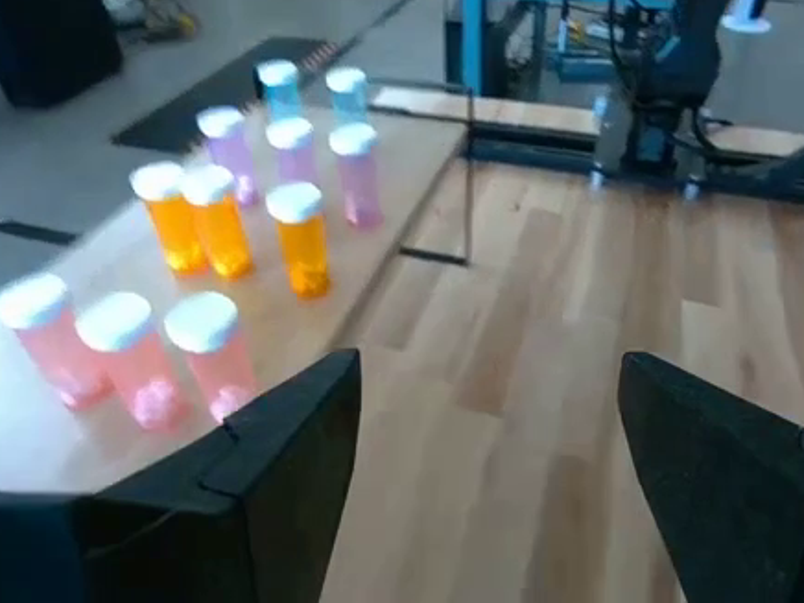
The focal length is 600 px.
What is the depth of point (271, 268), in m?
0.356
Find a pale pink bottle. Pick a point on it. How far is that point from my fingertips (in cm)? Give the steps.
Where the fingertips would meet: pixel (503, 380), depth: about 11.0 cm
Pale pink bottle: pixel (205, 332), depth: about 23.2 cm
Ahead = object depth - fingertip depth = 23.2 - 11.0 = 12.2 cm
Right of the fingertips: about -10.4 cm
Down from the fingertips: about 0.3 cm
Straight-line distance = sqrt(ahead^2 + right^2 + down^2) = sqrt(12.2^2 + (-10.4)^2 + 0.3^2) = 16.0 cm
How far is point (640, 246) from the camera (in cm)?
60.6
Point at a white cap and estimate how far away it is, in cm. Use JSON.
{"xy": [115, 323], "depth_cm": 23.5}
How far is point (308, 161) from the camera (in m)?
0.376
